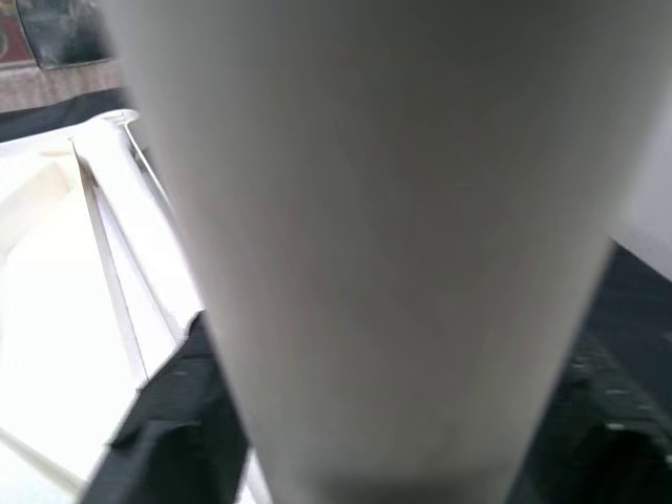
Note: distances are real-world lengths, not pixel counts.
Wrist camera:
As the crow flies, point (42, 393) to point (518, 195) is 10.1 in.
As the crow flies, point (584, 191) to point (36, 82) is 43.0 in.
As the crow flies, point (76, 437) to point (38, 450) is 0.6 in.
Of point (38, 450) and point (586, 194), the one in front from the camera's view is point (586, 194).
